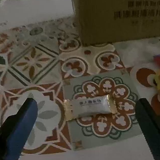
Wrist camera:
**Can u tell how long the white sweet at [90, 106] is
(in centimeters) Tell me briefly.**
A ruler laid along the white sweet at [90, 106] would read about 6.0 centimeters.

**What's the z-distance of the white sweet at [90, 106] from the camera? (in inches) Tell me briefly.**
Relative to the camera, the white sweet at [90, 106] sits at a depth of 6.6 inches.

